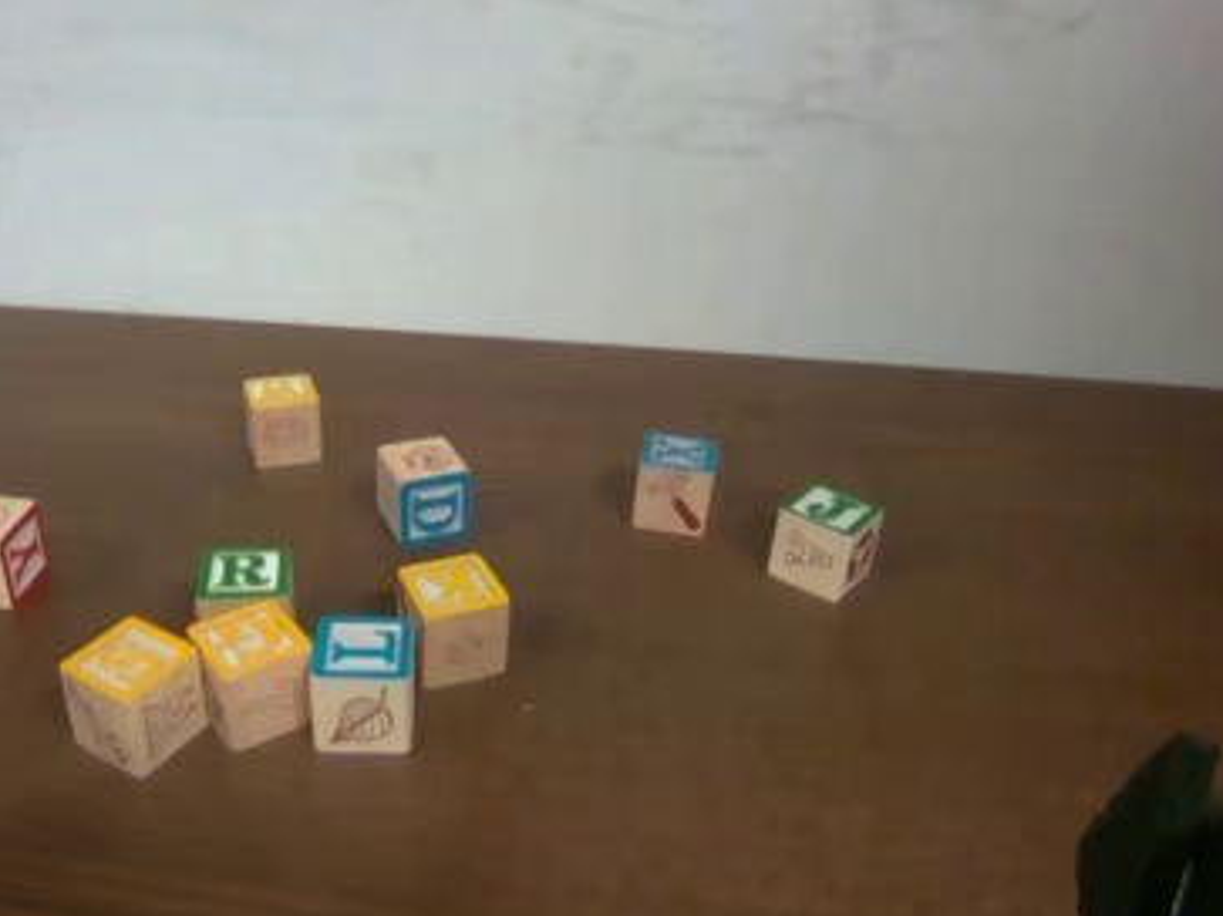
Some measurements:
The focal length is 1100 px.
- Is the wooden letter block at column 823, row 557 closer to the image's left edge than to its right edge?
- no
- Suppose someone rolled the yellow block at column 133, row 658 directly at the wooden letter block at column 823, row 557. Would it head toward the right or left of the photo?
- right
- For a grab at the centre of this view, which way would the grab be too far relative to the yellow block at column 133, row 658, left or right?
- right
